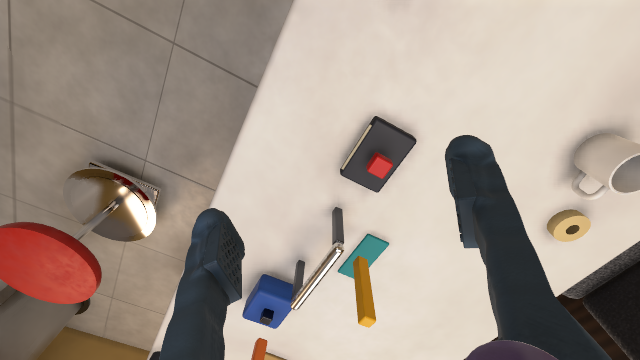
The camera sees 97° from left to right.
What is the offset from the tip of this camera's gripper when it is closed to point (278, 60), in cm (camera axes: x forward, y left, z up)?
(33.5, 7.5, 20.6)

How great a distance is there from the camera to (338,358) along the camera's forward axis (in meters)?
0.907

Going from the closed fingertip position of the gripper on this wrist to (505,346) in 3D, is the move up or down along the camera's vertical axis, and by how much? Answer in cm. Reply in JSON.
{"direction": "down", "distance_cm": 2.1}

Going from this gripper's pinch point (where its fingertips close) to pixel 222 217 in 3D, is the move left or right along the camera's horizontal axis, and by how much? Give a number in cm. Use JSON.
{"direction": "left", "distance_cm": 5.2}

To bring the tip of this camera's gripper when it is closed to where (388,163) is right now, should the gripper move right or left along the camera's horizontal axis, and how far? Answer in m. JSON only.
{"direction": "right", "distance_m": 0.112}

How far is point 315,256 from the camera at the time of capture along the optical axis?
0.689 m

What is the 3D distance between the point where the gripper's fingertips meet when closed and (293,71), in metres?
0.396

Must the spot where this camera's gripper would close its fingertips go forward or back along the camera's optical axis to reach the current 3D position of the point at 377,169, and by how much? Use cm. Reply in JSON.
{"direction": "forward", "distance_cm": 36.6}

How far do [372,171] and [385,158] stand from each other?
0.104 ft

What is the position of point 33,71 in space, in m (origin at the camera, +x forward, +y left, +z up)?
(1.224, 1.226, 0.464)

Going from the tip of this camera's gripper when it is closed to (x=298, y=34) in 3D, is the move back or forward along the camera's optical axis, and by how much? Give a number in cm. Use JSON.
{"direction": "forward", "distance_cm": 31.5}

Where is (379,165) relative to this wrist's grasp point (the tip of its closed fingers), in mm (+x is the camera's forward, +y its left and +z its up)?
(362, -96, 34)

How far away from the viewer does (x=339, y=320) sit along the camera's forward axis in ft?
2.656

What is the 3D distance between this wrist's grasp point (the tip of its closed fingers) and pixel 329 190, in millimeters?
458

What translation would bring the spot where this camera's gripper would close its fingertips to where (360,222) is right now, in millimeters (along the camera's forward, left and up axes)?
(497, -83, -85)

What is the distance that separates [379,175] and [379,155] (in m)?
0.036

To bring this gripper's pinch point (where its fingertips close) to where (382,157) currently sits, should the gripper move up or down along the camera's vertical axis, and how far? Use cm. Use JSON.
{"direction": "up", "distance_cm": 4.8}

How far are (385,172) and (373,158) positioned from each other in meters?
0.033

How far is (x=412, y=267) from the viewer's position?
0.696 metres

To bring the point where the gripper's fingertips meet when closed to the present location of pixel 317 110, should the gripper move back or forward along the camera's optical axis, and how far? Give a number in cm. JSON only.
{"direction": "forward", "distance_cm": 37.5}
